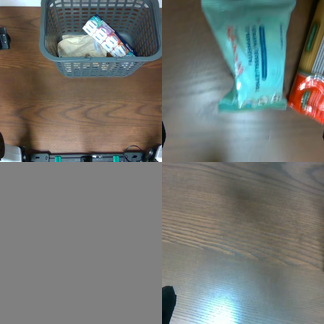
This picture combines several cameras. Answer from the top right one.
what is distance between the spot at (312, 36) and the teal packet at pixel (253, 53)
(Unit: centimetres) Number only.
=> 6.9
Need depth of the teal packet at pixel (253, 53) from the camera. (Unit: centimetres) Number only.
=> 13.4
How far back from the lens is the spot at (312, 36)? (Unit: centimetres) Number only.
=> 15.1
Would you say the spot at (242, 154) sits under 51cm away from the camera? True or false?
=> True
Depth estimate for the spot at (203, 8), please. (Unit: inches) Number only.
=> 5.2
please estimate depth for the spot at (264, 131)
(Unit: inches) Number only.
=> 8.7
